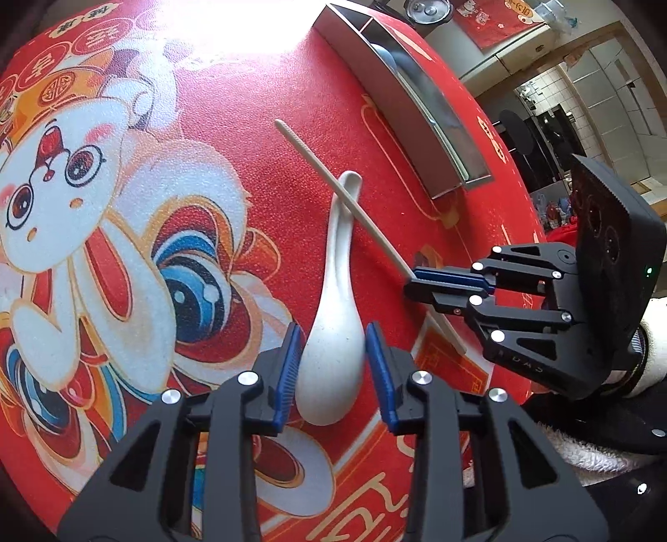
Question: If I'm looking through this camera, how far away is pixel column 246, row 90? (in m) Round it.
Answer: approximately 0.15 meters

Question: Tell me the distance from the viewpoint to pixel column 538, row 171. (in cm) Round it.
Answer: approximately 243 centimeters

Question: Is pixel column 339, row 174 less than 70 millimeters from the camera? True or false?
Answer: false

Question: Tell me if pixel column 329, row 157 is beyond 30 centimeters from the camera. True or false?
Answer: false

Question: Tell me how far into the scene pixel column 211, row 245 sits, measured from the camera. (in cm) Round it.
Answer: approximately 12 centimeters

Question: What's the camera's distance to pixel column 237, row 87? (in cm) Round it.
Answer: approximately 14 centimeters

